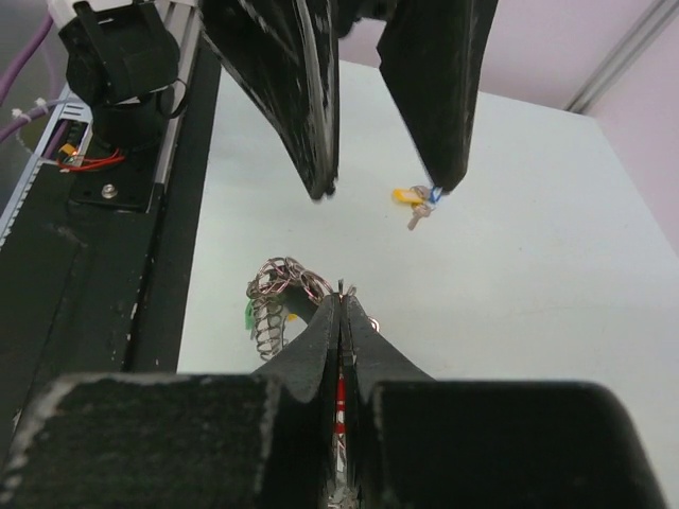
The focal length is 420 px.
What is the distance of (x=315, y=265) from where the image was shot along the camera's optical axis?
445mm

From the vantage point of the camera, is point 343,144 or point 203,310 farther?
point 343,144

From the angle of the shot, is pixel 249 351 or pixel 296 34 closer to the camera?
pixel 296 34

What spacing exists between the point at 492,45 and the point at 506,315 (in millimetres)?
504

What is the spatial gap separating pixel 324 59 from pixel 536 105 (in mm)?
777

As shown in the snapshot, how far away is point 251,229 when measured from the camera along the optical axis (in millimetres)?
447

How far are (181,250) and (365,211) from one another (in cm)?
21.7

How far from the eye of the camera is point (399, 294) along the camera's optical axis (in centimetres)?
45.8

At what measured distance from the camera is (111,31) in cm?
34.0

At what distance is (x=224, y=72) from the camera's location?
0.580m

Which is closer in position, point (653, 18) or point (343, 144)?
point (343, 144)

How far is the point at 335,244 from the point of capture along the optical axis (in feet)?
1.539

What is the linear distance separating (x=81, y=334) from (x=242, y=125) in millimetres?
313

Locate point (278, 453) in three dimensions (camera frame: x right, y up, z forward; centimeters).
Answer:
(-0.6, -1.8, 3.8)

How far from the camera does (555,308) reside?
1.677 ft

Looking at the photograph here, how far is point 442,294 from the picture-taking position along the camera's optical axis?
1.557 ft

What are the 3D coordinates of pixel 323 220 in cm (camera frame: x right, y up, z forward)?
(-2.5, 4.2, 48.3)
